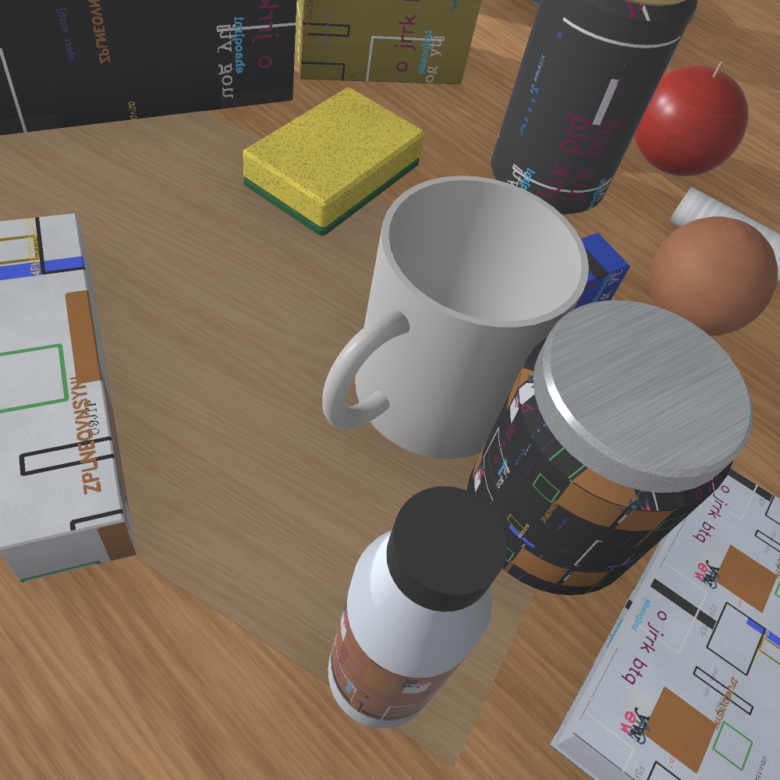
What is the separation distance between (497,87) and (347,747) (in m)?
0.467

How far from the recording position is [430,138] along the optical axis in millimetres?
505

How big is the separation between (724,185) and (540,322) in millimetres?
327

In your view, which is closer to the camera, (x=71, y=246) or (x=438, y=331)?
(x=438, y=331)

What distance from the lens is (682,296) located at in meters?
0.394

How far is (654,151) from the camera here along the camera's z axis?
1.620 ft

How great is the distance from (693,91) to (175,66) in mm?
329

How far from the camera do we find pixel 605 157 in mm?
438

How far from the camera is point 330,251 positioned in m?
0.427

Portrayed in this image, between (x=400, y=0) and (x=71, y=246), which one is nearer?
(x=71, y=246)

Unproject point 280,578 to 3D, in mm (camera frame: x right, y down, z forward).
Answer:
(-47, 80, 312)

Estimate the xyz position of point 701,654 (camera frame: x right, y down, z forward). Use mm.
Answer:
(125, 106, 292)

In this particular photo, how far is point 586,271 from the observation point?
0.985 feet

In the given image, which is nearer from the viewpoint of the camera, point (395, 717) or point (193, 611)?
point (395, 717)

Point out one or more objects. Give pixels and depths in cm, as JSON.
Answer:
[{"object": "bottle", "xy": [416, 606], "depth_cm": 19.5}, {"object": "jar", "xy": [609, 442], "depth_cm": 24.0}]

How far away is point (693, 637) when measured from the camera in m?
0.295

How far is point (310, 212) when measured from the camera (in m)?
0.424

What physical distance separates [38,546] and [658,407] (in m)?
0.232
